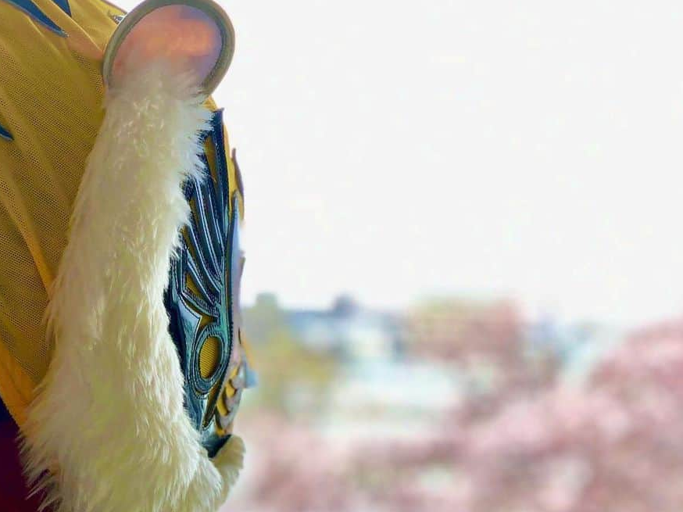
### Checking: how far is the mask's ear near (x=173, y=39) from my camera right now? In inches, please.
Approximately 26.3 inches.

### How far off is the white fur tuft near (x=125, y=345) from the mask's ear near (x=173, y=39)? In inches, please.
About 5.7 inches apart.

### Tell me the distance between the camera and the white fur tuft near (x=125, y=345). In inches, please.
It's roughly 25.3 inches from the lens.

